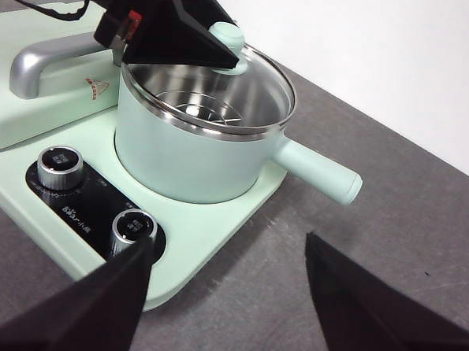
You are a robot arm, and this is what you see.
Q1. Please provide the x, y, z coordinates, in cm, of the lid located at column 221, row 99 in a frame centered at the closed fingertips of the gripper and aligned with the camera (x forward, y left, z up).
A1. 25.4, 0.9, 9.5

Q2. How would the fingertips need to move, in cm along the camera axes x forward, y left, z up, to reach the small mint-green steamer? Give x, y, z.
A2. 14.3, 2.3, 5.2

